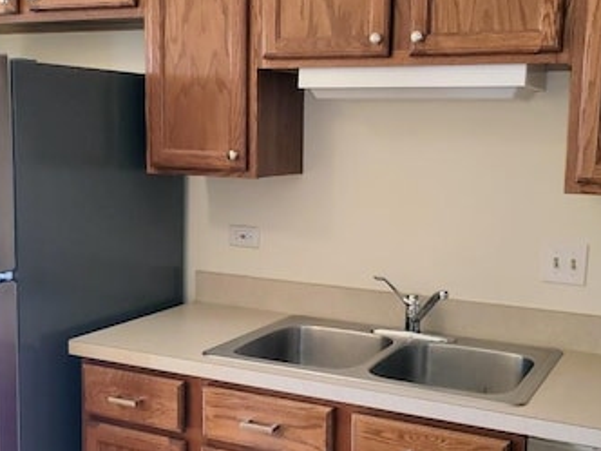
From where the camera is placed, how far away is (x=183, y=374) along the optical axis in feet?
6.90

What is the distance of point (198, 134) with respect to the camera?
2380 mm

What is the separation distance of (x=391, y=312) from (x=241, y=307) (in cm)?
54

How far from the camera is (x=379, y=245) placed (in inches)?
98.0

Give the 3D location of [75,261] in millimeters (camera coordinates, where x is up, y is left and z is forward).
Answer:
(-103, 639, 2281)

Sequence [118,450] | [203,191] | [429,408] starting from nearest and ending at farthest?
[429,408]
[118,450]
[203,191]

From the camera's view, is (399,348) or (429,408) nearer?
(429,408)

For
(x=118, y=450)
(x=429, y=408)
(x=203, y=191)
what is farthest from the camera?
(x=203, y=191)

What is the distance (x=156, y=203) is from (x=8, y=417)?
2.73ft

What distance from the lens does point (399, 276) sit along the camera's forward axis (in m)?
2.46

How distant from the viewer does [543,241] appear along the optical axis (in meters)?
2.26

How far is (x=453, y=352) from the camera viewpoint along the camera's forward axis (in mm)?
2289

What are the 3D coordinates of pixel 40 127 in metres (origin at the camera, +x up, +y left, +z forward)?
(0.26, 0.68, 2.12)

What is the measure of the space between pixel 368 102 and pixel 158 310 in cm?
96

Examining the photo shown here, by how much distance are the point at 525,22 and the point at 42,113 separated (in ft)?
4.09

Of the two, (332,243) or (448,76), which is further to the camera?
(332,243)

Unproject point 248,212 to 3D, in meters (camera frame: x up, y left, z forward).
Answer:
(0.04, 0.17, 2.69)

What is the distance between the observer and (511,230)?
230 cm

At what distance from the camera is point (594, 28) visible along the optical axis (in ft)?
6.05

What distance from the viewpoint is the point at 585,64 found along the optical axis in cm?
187

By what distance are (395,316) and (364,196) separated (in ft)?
1.25

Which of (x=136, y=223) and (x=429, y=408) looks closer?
(x=429, y=408)

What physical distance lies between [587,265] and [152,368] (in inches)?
47.8
